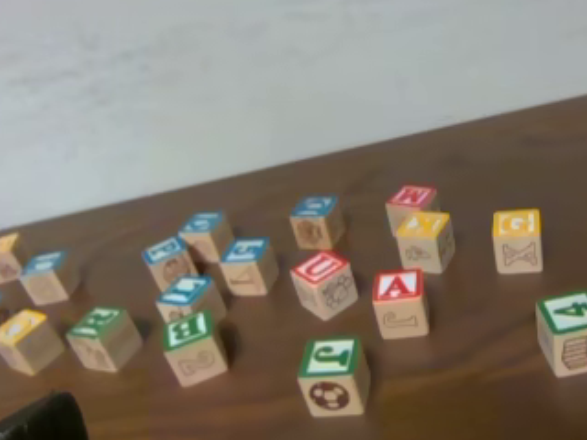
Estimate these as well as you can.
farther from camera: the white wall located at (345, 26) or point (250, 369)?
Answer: white wall located at (345, 26)
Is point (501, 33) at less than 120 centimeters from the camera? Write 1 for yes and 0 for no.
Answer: 1
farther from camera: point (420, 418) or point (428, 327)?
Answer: point (428, 327)
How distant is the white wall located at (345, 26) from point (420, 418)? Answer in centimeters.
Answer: 39.6
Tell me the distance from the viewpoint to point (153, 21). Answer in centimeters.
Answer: 57.6
